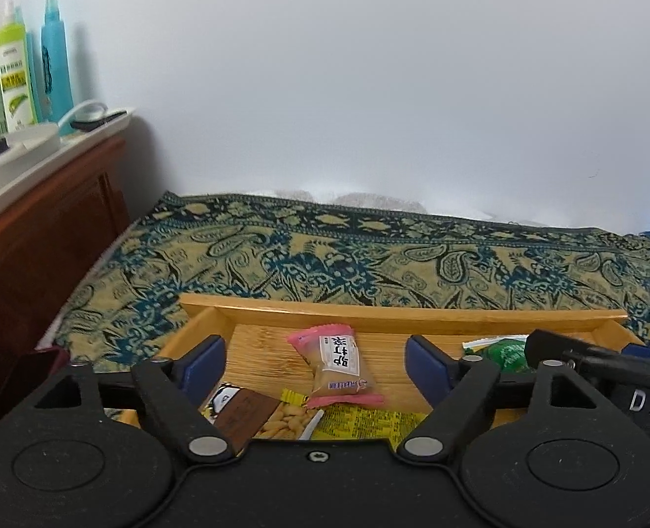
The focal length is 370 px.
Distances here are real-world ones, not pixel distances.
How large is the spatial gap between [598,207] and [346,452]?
0.647 metres

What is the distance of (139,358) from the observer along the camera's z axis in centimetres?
26.0

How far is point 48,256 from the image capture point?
1.010ft

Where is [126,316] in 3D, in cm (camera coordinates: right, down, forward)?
(-17.6, 4.8, 29.5)

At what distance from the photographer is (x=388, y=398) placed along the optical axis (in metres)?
0.225

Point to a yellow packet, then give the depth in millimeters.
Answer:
(369, 423), 198 millimeters

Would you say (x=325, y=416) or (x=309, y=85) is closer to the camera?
(x=325, y=416)

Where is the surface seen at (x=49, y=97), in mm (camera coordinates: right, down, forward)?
(-394, -236, 379)

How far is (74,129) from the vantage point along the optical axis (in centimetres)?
41.7

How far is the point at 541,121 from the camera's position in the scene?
0.434 meters

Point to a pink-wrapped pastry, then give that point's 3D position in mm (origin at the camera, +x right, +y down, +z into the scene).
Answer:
(337, 365), at (8, 61, 217)

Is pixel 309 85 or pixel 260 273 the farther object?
pixel 309 85

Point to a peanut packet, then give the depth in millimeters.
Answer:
(288, 421), 189 millimeters

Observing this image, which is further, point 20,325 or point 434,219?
point 434,219

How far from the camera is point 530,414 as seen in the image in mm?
66

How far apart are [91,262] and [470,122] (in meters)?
0.526

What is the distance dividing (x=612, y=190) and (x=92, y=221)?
78.0 centimetres

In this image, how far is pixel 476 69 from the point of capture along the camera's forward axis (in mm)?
407

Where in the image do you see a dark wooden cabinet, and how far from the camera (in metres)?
[0,265], 0.234 metres

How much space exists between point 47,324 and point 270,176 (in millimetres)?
362

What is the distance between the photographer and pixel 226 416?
19.1cm

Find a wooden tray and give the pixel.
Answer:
(399, 311)
